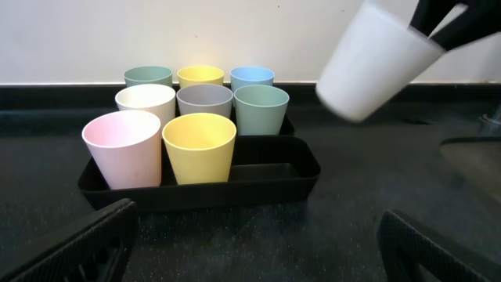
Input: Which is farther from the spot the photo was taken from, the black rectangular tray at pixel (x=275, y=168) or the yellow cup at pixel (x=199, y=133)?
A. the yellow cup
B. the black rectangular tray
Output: B.
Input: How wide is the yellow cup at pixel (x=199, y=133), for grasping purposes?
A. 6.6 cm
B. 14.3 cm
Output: A.
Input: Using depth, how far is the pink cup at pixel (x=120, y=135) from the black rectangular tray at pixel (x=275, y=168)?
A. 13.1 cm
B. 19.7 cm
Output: B.
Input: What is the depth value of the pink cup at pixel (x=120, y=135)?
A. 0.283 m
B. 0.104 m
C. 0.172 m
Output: A.
